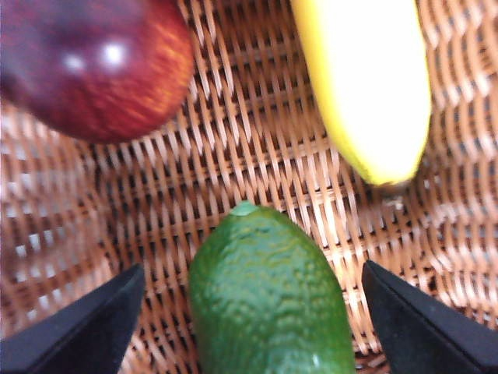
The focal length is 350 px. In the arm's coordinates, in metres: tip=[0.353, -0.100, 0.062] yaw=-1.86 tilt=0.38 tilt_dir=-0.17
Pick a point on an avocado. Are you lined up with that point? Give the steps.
Avocado: pixel (268, 299)
Spot straight below the gripper: (257, 272)
Gap right in the image ≈ 0.004 m
Gap up in the image ≈ -0.003 m
Image right, in the arm's axes = (cos(yaw), sin(yaw)) = (cos(-1.86), sin(-1.86)) = (-0.285, -0.958)
Image up, in the arm's axes = (-sin(yaw), cos(yaw)) = (0.958, -0.285)
Move = gap right × image right + gap up × image up = 0.004 × (-0.285, -0.958) + (-0.003) × (0.958, -0.285) = (-0.004, -0.003) m
New position = tip + move = (0.353, -0.100) + (-0.004, -0.003) = (0.349, -0.103) m
Length of the move = √((-0.004)² + (-0.003)²) = 0.005 m
Lined up (within 0.02 m)? 0.005 < 0.02, so yes
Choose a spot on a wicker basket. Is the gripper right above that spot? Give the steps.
Wicker basket: pixel (257, 156)
Spot straight below the gripper: (257, 272)
Gap right in the image ≈ -0.002 m
Gap up in the image ≈ 0.044 m
Image right, in the arm's axes = (cos(yaw), sin(yaw)) = (cos(-1.86), sin(-1.86)) = (-0.285, -0.958)
Image up, in the arm's axes = (-sin(yaw), cos(yaw)) = (0.958, -0.285)
Move = gap right × image right + gap up × image up = -0.002 × (-0.285, -0.958) + 0.044 × (0.958, -0.285) = (0.043, -0.011) m
New position = tip + move = (0.353, -0.100) + (0.043, -0.011) = (0.396, -0.111) m
Length of the move = √(0.043² + (-0.011)²) = 0.044 m
Lined up (within 0.02 m)? 0.044 ≥ 0.02, so no
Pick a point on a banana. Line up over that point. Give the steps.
Banana: pixel (369, 86)
Spot straight below the gripper: (257, 272)
Gap right in the image ≈ 0.038 m
Gap up in the image ≈ 0.062 m
Image right, in the arm's axes = (cos(yaw), sin(yaw)) = (cos(-1.86), sin(-1.86)) = (-0.285, -0.958)
Image up, in the arm's axes = (-sin(yaw), cos(yaw)) = (0.958, -0.285)
Move = gap right × image right + gap up × image up = 0.038 × (-0.285, -0.958) + 0.062 × (0.958, -0.285) = (0.049, -0.054) m
New position = tip + move = (0.353, -0.100) + (0.049, -0.054) = (0.402, -0.154) m
Length of the move = √(0.049² + (-0.054)²) = 0.073 m
Already lined up (within 0.02 m)? 0.073 ≥ 0.02, so no
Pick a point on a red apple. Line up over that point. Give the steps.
Red apple: pixel (94, 65)
Spot straight below the gripper: (257, 272)
Gap right in the image ≈ -0.045 m
Gap up in the image ≈ 0.064 m
Image right, in the arm's axes = (cos(yaw), sin(yaw)) = (cos(-1.86), sin(-1.86)) = (-0.285, -0.958)
Image up, in the arm's axes = (-sin(yaw), cos(yaw)) = (0.958, -0.285)
Move = gap right × image right + gap up × image up = -0.045 × (-0.285, -0.958) + 0.064 × (0.958, -0.285) = (0.074, 0.025) m
New position = tip + move = (0.353, -0.100) + (0.074, 0.025) = (0.427, -0.075) m
Length of the move = √(0.074² + 0.025²) = 0.078 m
Already lined up (within 0.02 m)? 0.078 ≥ 0.02, so no
